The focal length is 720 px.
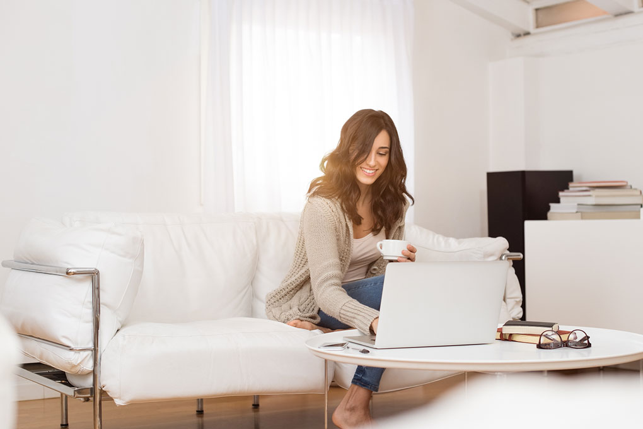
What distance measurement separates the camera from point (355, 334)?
81.6 inches

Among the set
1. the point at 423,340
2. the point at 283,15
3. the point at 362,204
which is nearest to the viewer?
the point at 423,340

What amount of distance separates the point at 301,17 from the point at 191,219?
158 cm

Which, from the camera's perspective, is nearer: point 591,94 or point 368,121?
point 368,121

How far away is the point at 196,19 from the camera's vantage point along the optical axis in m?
3.84

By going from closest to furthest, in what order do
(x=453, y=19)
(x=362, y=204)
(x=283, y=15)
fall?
(x=362, y=204), (x=283, y=15), (x=453, y=19)

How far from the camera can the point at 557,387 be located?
2.06ft

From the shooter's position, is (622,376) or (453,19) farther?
(453,19)

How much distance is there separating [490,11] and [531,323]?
328 centimetres

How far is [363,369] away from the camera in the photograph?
90.2 inches

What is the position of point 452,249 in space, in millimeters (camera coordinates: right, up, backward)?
(602, -160, -3322)

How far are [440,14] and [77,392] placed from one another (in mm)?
3504

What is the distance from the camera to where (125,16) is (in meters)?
3.64

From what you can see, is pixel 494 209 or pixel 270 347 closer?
pixel 270 347

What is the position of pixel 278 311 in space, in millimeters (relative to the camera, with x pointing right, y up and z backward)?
(-163, -372, -2770)

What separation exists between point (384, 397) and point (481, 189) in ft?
6.44

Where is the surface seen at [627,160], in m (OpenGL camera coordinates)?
(1.87, 0.33, -4.42)

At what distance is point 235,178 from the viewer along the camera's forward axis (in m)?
3.84

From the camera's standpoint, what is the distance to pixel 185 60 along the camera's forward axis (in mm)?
3814

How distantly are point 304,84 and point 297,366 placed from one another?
2.07 metres

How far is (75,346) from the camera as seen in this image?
86.5 inches

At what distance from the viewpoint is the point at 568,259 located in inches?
157

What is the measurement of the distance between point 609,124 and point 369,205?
238 centimetres
